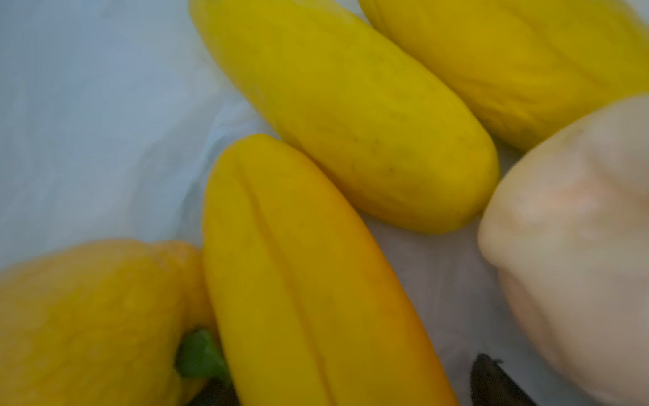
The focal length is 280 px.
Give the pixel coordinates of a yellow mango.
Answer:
(316,293)

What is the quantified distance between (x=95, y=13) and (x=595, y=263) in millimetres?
294

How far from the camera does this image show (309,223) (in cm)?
7.9

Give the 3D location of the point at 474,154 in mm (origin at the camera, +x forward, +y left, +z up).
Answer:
(76, -43, 13)

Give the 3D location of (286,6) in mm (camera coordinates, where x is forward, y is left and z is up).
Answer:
(102, 13, 64)

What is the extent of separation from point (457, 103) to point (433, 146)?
1.7 cm

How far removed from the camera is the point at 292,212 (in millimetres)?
81

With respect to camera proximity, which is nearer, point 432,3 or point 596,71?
point 596,71

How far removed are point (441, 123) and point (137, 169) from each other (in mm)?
152

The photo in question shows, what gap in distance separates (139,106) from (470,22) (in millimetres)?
173

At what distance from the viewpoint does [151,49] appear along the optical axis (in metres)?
0.188

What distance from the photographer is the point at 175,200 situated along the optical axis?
0.477 feet

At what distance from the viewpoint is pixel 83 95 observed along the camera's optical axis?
7.22 inches

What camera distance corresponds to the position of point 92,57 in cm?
19.4

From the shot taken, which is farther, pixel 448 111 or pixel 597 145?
pixel 448 111

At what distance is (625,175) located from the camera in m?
0.053

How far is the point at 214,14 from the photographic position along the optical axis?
0.116m

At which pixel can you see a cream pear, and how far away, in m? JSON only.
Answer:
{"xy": [621, 248], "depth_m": 0.050}

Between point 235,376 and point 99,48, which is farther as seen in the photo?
point 99,48

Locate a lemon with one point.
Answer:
(55, 349)
